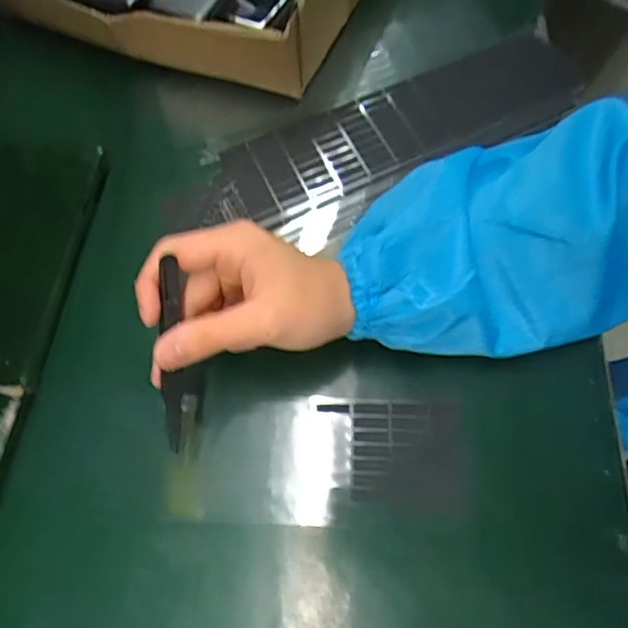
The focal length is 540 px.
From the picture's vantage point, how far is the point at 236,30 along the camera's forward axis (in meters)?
0.405

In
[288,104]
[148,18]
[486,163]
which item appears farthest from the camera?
[288,104]

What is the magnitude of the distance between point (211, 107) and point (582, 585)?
17.27 inches

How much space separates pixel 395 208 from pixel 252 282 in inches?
4.01

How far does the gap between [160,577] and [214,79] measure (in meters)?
0.377

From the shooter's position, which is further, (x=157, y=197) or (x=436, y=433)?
(x=157, y=197)

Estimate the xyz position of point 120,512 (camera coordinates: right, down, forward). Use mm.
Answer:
(-117, 120, 327)

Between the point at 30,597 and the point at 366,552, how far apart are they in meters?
0.193

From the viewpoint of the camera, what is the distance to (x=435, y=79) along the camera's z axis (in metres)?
0.450

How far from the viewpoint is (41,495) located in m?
0.330

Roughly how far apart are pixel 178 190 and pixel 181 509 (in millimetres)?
245

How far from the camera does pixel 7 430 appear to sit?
13.40 inches

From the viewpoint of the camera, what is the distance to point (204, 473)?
337 mm

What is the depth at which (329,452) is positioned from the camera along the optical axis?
341 millimetres

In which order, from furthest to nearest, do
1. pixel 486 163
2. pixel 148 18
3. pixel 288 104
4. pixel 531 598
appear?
pixel 288 104
pixel 148 18
pixel 486 163
pixel 531 598

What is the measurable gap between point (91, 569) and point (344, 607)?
5.81 inches

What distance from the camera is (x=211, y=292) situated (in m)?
0.311

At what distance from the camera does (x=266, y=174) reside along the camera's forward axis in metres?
0.422

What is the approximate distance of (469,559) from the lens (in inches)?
12.60

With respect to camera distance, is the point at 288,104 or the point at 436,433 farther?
the point at 288,104

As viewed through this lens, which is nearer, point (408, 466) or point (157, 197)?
point (408, 466)

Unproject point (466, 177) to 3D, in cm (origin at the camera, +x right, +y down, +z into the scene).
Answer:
(9.5, -8.6, 33.9)

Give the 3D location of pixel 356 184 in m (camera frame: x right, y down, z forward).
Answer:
(0.033, -0.099, 0.416)
